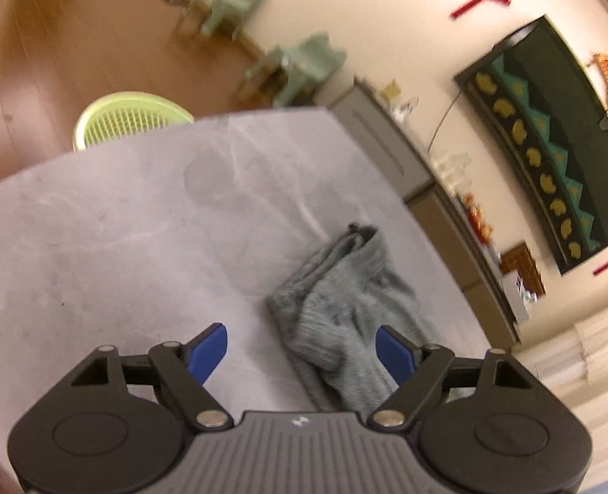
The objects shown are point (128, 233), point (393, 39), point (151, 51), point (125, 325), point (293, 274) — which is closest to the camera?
point (125, 325)

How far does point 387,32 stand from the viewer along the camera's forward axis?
1.34 m

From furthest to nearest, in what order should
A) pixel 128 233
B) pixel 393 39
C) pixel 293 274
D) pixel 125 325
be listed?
1. pixel 393 39
2. pixel 293 274
3. pixel 128 233
4. pixel 125 325

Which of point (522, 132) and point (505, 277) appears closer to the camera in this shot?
point (522, 132)

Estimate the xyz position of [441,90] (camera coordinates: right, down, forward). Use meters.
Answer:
(0.776, -0.899, 1.392)

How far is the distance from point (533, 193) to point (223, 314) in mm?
1865

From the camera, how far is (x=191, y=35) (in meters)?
1.38

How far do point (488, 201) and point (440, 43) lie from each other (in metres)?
1.00

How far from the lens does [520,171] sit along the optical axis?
4.376 ft

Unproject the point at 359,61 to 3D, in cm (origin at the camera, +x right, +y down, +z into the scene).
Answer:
(32.9, -110.1, 149.0)

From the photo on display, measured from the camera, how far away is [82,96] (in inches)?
28.24

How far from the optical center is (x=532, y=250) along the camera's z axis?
5.111 feet

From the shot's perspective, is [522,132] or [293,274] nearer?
[293,274]

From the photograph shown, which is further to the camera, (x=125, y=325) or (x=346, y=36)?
(x=346, y=36)

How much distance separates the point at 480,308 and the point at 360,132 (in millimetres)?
1180

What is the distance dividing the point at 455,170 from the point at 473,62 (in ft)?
2.12

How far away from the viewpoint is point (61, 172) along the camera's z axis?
0.446ft

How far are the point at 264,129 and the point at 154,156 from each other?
161 mm

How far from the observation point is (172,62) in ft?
3.71

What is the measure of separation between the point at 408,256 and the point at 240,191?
29.4 cm

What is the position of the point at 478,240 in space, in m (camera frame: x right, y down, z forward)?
(0.953, -0.049, 1.424)

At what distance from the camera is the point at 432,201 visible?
135.7cm

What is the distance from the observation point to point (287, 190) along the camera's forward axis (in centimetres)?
29.7
